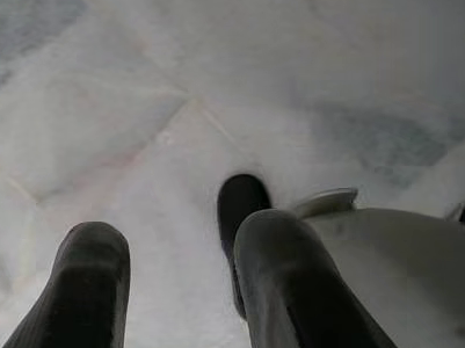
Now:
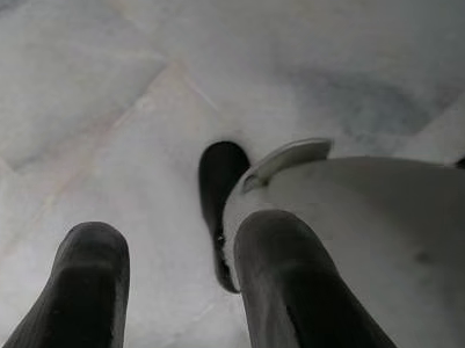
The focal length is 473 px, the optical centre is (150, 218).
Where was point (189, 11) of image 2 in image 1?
[208, 49]
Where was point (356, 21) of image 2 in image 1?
[371, 58]
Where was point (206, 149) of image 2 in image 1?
[225, 182]
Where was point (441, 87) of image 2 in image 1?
[456, 121]
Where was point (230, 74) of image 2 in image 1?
[247, 109]
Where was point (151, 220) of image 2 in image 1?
[171, 251]
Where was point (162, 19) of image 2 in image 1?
[182, 57]
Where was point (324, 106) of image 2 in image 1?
[340, 139]
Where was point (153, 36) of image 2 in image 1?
[173, 73]
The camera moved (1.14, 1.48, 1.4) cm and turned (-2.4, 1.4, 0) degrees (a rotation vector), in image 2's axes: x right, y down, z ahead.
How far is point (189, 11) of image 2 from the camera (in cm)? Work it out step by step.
In image 1: (208, 49)
Lens distortion: small
With the camera's turn undone = (208, 49) rotated by (2.4, -1.4, 0) degrees = (197, 27)
Disparity in y = 27 - 11 = 16 px
Pixels from centre = 27 - 218 = -191 px
Depth = (focal length * move down - pixels from centre * move ahead) / disparity = (473 * 1.48 - (-191) * 1.4) / 16 = (700.04 - (-267.4)) / 16 = 967.44 / 16 = 60.5 cm
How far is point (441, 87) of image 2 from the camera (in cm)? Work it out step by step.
In image 1: (456, 121)
Lens distortion: small
With the camera's turn undone = (456, 121) rotated by (2.4, -1.4, 0) degrees = (443, 102)
Disparity in y = 102 - 87 = 15 px
Pixels from centre = 102 - 218 = -116 px
Depth = (focal length * move down - pixels from centre * move ahead) / disparity = (473 * 1.48 - (-116) * 1.4) / 15 = (700.04 - (-162.4)) / 15 = 862.44 / 15 = 57.5 cm
